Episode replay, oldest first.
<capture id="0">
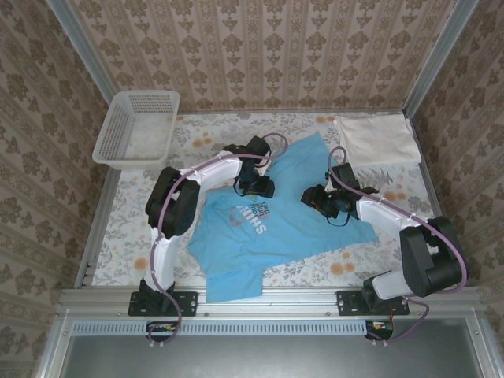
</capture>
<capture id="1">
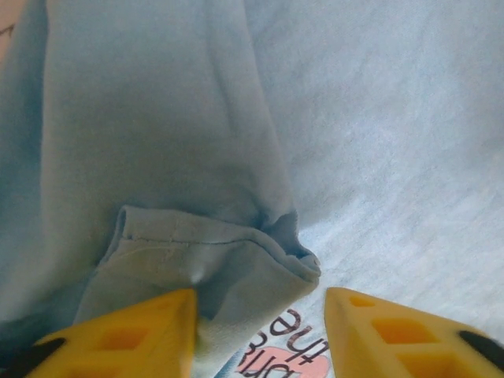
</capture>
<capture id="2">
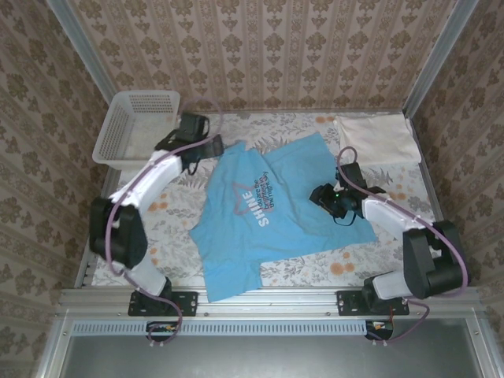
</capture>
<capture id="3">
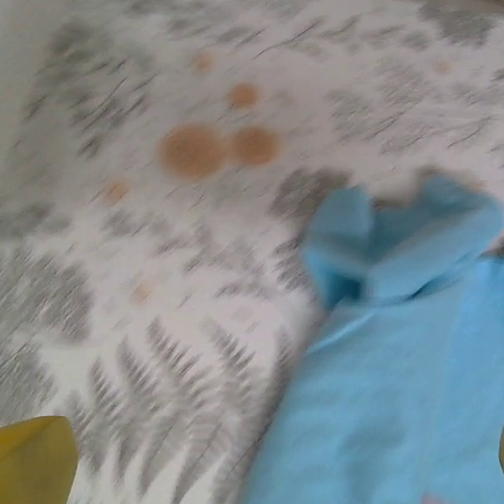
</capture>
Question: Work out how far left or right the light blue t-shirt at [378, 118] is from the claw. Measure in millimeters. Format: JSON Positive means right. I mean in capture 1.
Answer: {"right_mm": 43}

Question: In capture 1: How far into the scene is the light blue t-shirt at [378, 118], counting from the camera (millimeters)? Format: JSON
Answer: {"result_mm": 111}

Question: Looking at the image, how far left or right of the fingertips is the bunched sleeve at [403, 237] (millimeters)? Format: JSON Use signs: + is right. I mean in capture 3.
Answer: {"right_mm": 71}

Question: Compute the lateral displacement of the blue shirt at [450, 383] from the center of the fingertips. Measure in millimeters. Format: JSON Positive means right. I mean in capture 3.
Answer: {"right_mm": 98}

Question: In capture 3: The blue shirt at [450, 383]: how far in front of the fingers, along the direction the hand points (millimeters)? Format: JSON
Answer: {"result_mm": 140}

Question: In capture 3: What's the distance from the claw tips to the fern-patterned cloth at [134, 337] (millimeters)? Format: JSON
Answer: {"result_mm": 183}

